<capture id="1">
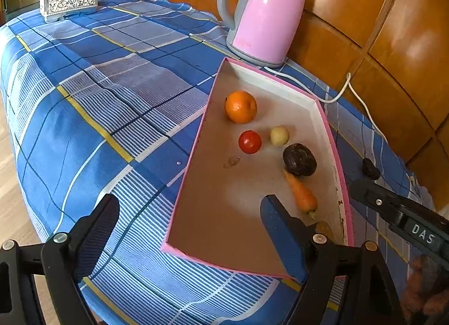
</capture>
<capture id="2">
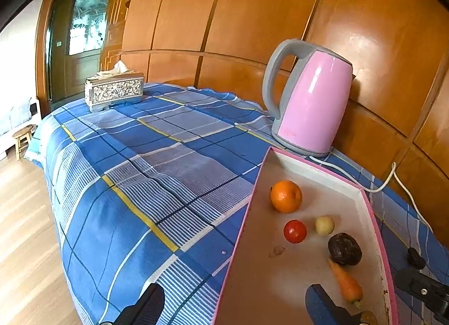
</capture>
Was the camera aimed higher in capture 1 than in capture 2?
no
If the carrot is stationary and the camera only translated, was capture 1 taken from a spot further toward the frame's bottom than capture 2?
yes
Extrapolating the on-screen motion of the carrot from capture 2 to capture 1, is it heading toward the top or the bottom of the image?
the top
